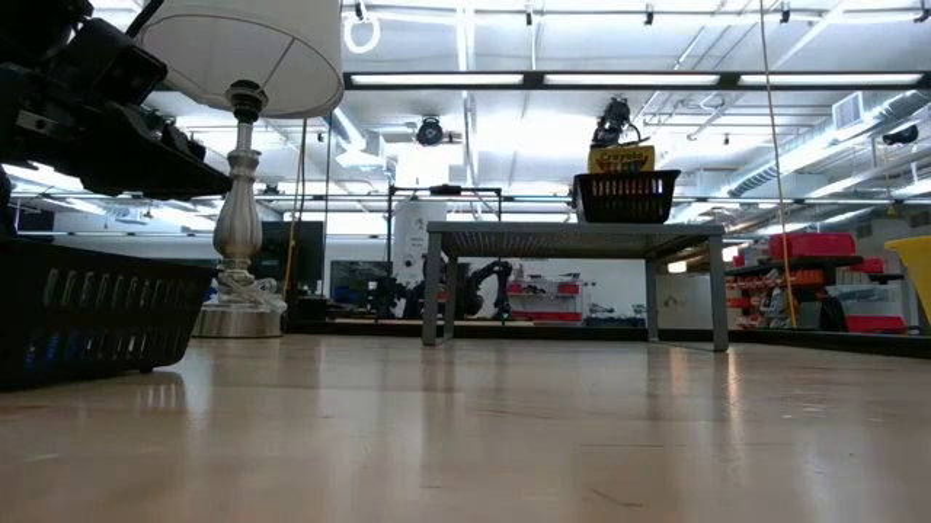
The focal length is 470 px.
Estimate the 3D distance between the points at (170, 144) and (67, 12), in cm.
12.0
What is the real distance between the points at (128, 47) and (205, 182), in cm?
10.7
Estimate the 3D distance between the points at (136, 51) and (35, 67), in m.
0.088
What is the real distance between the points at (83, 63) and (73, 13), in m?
0.074
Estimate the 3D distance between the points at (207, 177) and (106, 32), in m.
0.119
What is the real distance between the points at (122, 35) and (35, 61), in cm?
8.3
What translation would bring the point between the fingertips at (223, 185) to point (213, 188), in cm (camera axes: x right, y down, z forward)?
0.0, 0.4, -1.4
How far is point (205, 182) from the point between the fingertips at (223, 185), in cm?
1.6
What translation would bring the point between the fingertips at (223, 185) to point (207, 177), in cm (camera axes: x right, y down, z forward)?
-0.4, -0.3, -1.5
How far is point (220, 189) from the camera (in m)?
0.365
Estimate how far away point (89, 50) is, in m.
0.329
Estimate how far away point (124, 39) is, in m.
0.334
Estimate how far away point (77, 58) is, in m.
0.329
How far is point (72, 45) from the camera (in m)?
0.329
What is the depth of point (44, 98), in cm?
29.3
